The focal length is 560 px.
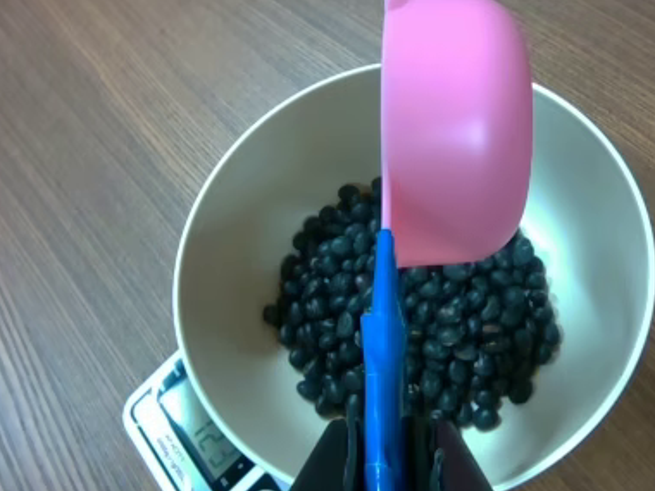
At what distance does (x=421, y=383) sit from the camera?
22.2cm

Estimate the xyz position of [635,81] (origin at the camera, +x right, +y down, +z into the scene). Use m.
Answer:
(0.180, -0.096, 0.306)

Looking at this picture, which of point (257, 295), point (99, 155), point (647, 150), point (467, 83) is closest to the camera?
point (467, 83)

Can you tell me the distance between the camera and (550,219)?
0.232m

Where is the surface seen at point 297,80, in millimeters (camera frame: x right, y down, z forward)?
(-19, -110, 376)

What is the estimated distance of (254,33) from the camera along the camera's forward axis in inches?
15.95

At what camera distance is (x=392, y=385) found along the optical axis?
0.271 ft

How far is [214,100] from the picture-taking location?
0.388m

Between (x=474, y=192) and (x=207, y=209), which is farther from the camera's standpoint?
(x=207, y=209)

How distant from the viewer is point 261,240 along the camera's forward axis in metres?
0.253

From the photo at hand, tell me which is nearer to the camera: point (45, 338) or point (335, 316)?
point (335, 316)

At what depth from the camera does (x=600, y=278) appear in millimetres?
203

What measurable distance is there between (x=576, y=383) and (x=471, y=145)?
0.117 m

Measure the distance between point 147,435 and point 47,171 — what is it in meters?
0.210

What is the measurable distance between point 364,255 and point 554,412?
10.0cm

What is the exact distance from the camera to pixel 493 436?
211 mm

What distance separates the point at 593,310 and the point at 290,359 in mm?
128

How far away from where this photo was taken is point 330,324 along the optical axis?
0.790 ft

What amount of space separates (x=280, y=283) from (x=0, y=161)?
10.59 inches

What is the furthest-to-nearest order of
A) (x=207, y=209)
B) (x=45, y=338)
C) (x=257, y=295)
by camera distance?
(x=45, y=338) → (x=257, y=295) → (x=207, y=209)

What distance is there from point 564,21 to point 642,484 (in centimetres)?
27.0

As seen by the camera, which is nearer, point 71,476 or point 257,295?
point 257,295

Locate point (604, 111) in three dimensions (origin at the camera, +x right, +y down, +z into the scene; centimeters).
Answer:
(16.0, -7.8, 30.4)
